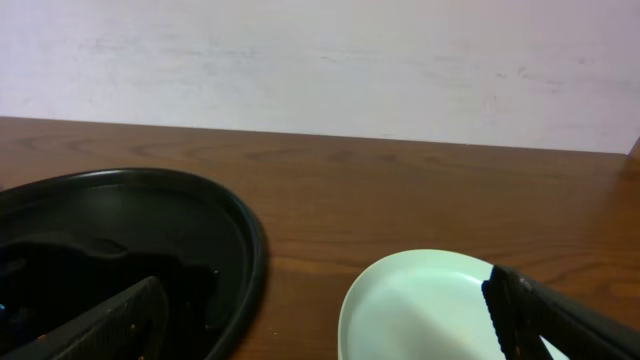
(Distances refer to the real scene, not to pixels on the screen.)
1. How far does the spot at pixel <28, 21> sit from the spot at pixel <95, 225>?
0.426 m.
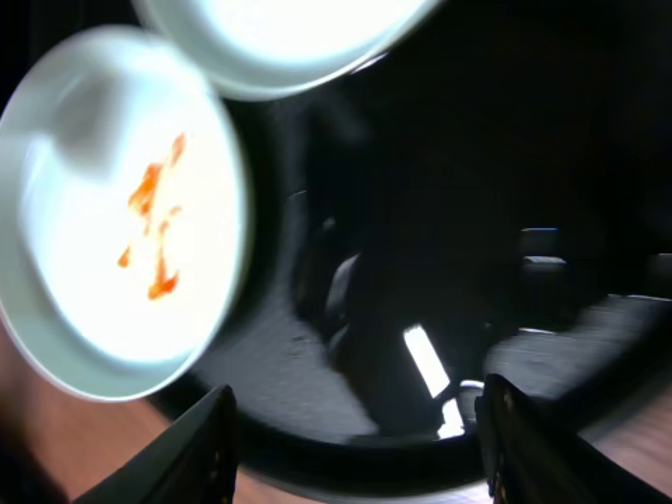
2. How far does the spot at pixel <427, 48> sit from the spot at pixel <657, 325>?
0.117 m.
